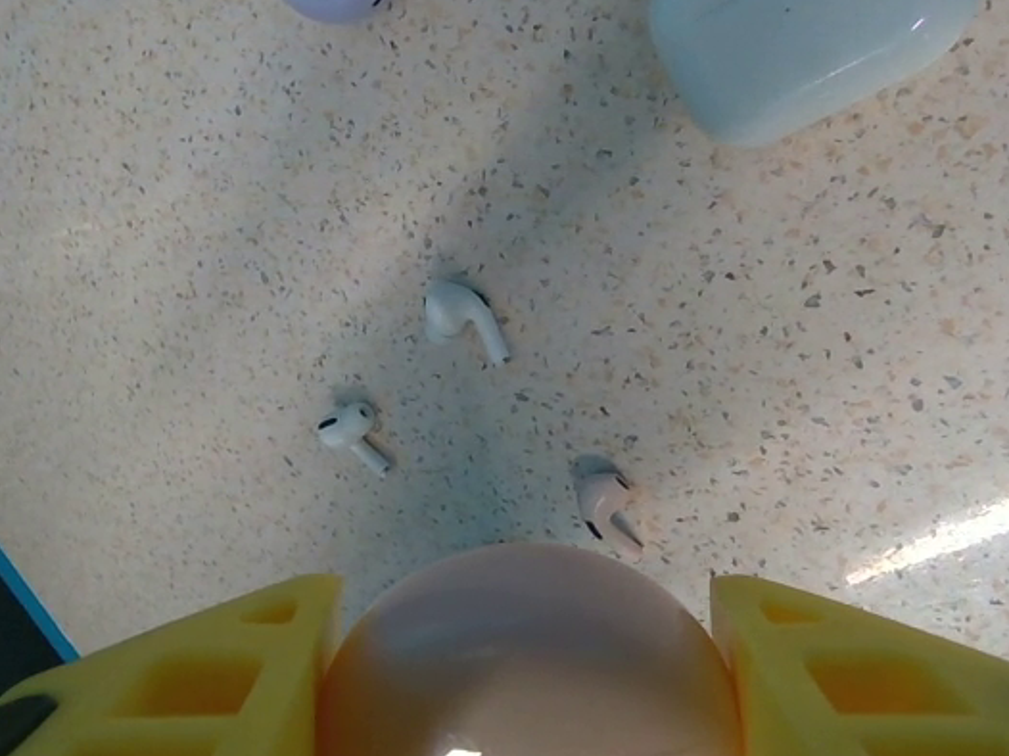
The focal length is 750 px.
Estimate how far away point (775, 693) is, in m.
0.07
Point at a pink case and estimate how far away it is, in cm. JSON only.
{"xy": [528, 703], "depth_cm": 7.5}
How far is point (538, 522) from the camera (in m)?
0.26
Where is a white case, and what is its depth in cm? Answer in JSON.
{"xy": [812, 0], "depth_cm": 14.3}
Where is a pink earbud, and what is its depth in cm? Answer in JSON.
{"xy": [609, 503], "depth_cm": 23.0}
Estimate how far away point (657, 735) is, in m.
0.07
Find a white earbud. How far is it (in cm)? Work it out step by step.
Position in the image: (451, 309)
Endpoints: (424, 302), (500, 329)
Span in pixels = √((500 − 424)² + (329 − 302)²) = 81 px
True span ≈ 2.5 cm
Distance = focal length × true span ÷ span in pixels = 750 × 2.5 ÷ 81 = 23.1 cm
